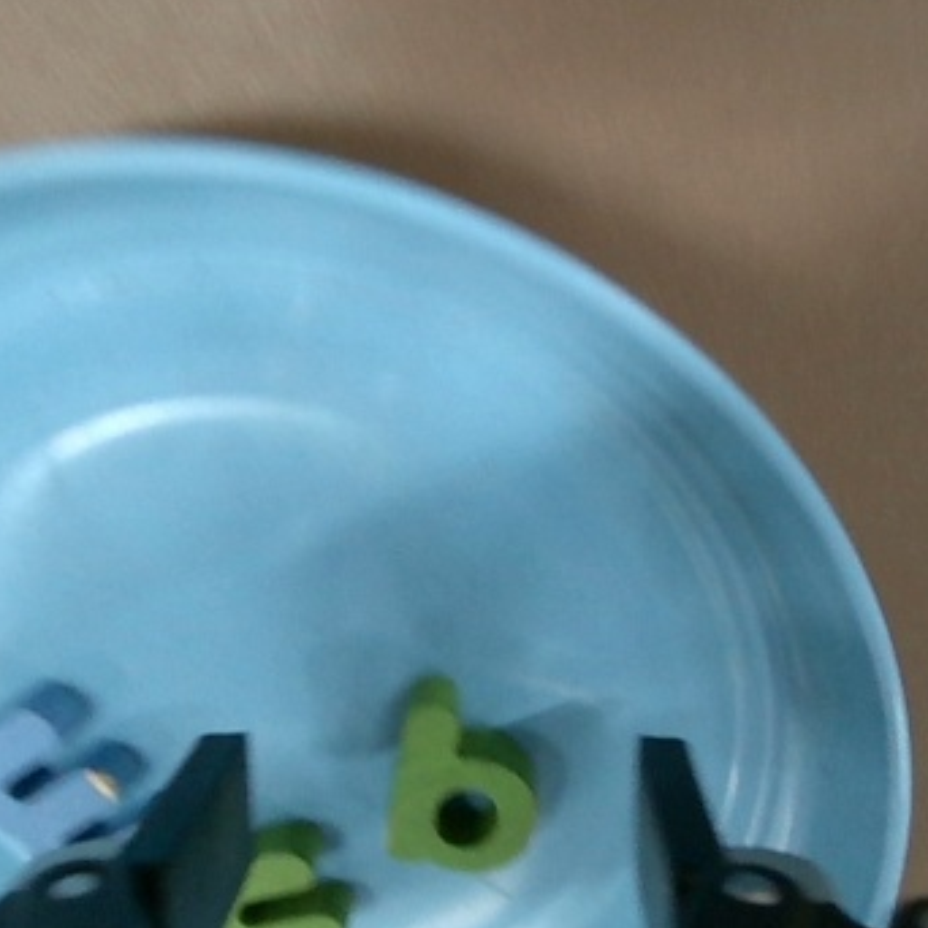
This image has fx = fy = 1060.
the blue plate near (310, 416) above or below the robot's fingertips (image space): above
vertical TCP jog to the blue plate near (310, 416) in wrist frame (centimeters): up by 6
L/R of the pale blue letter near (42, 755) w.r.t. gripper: left
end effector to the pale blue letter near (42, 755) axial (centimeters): 1
